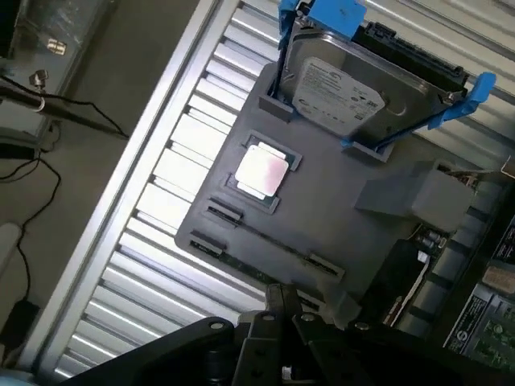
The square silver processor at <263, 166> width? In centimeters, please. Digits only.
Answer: 4.3
